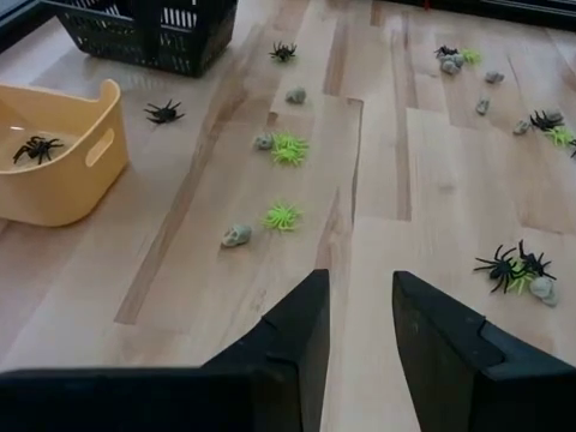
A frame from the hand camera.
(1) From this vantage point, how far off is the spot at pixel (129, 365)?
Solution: 0.212 meters
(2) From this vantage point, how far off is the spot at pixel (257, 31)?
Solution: 0.473 meters
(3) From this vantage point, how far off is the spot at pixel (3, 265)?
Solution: 0.250 meters
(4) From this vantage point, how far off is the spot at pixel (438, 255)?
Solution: 0.264 meters
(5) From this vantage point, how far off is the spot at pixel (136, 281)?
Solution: 0.245 meters
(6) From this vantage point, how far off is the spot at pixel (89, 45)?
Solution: 0.400 meters
